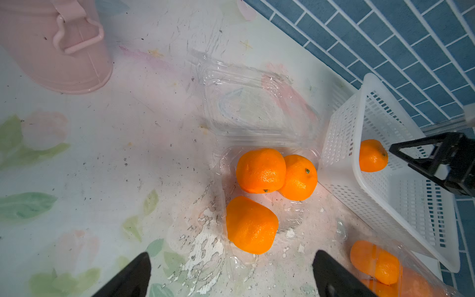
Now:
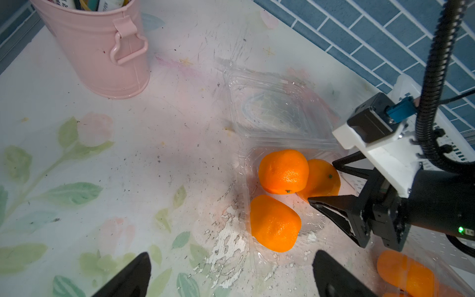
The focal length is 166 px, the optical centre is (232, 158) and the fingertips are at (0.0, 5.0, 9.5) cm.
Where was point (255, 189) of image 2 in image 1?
[233, 189]
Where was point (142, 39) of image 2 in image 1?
[96, 25]
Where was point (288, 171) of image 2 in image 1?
[265, 171]
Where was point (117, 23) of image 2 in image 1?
[58, 4]
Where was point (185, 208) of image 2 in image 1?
[157, 213]
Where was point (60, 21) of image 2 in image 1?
out of view
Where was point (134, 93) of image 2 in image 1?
[94, 87]
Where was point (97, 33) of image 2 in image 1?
[32, 14]
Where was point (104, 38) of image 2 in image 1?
[42, 21]
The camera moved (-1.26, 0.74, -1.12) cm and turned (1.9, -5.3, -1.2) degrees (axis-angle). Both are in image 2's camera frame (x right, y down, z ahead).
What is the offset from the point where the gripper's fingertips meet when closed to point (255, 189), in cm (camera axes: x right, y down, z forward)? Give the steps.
Same point in image 1: (233, 189)
Lens distortion: small
Without the rotation = (233, 189) rotated by (-1.9, 5.3, 1.2) degrees = (248, 195)
Shift in x = 248 - 255 = -7 px, too small to triangulate
Depth ≈ 28.3 cm
Right of the camera ≈ 4.0 cm
Down from the camera ≈ 5.0 cm
Offset = (right, down, depth) - fingertips = (4.0, 5.0, 28.3) - (0.0, 5.0, 9.5) = (4.0, 0.0, 18.8) cm
Would closing now pinch that exact spot? no
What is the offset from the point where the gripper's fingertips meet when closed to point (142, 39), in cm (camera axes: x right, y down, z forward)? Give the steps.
Same point in image 1: (96, 25)
Lens distortion: small
Without the rotation = (96, 25) rotated by (-1.9, 5.3, 1.2) degrees = (125, 40)
Shift in x = 125 - 142 = -17 px
Pixels from centre = 125 - 232 = -107 px
Depth = (focal length · move right - pixels from centre · move ahead) / shift = (166 · (-1.26) - (-107) · (-1.12)) / (-17) = (-209.16 - 119.84) / (-17) = -329 / (-17) = 19.4 cm
Right of the camera ≈ -10.4 cm
Down from the camera ≈ -13.0 cm
Offset = (right, down, depth) - fingertips = (-10.4, -13.0, 19.4) - (0.0, 5.0, 9.5) = (-10.4, -18.0, 9.9) cm
Would closing now pinch that exact spot? no
